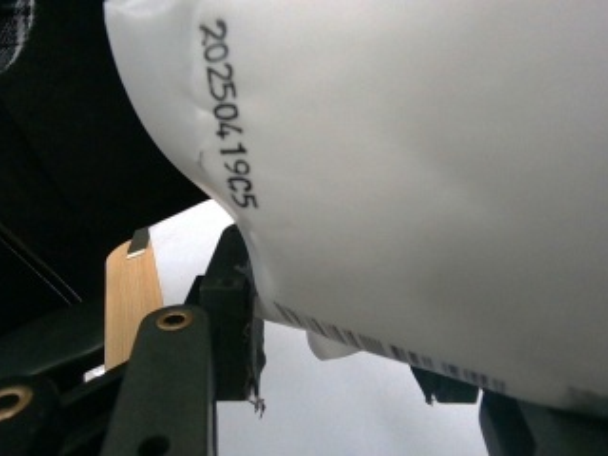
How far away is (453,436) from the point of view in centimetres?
16.5

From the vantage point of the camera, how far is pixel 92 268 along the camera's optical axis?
99.9 cm

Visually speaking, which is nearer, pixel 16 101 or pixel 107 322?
pixel 107 322

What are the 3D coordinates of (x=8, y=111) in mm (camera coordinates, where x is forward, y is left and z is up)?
(821, 606, 240)

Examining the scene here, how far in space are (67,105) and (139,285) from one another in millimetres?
696

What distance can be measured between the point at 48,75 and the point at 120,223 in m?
0.35

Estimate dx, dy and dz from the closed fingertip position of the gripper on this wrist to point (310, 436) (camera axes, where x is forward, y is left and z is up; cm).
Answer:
(6.9, 0.3, -8.4)

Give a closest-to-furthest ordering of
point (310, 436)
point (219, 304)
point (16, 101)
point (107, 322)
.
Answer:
point (219, 304) → point (310, 436) → point (107, 322) → point (16, 101)

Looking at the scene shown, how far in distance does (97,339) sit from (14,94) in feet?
2.39

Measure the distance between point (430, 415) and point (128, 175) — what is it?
3.040 feet

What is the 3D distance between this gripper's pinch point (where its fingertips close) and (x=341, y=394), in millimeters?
108

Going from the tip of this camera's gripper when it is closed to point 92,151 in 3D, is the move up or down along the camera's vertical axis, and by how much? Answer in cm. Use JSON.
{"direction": "up", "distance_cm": 18.1}

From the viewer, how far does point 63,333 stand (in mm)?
355

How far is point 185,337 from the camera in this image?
7.0 centimetres

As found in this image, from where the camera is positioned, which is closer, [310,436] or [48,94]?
[310,436]

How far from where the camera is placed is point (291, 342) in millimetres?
229

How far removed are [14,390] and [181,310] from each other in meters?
0.03

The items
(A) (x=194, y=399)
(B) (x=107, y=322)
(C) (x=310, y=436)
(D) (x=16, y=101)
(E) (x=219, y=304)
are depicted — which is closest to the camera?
(A) (x=194, y=399)

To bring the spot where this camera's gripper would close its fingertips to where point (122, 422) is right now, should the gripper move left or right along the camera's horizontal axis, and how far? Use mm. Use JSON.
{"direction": "left", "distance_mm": 29}

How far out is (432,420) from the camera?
17.2 centimetres

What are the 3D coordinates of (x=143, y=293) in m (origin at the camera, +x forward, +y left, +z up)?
(0.332, 0.131, -0.053)

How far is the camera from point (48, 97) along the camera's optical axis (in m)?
0.83

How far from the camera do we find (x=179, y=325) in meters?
0.07

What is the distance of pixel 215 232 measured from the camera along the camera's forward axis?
349 millimetres

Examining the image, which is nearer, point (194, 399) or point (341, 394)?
point (194, 399)

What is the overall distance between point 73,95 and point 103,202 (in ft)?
0.79

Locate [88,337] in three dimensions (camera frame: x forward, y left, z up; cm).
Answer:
(34.2, 18.3, -9.3)
